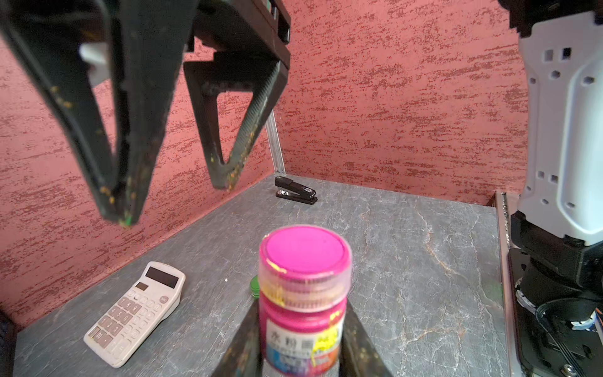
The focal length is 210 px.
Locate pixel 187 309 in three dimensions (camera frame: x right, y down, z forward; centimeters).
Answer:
(-20.5, 21.0, 38.7)

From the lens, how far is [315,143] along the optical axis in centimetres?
79.6

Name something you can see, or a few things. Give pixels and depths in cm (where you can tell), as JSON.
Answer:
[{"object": "clear plastic lid", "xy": [305, 260]}, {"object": "printed label", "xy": [304, 347], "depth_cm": 6.5}]

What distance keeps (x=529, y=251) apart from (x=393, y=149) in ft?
1.487

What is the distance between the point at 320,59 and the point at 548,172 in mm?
615

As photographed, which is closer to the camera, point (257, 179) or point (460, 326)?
point (460, 326)

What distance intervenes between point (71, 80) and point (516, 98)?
2.184ft

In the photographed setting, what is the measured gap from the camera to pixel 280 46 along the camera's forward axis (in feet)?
0.346

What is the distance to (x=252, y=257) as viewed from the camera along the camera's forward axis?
1.563 ft

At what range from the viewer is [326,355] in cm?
6.7

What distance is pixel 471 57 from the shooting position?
1.506 ft

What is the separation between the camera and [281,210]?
62.4 cm

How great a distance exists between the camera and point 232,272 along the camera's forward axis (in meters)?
0.446

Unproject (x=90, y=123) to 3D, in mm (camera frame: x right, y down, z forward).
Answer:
(-72, -20, 73)

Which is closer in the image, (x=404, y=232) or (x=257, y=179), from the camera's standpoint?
(x=404, y=232)

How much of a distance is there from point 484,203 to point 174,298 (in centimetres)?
75.2

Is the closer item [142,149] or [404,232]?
[142,149]

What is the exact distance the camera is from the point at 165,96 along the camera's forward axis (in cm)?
6.2
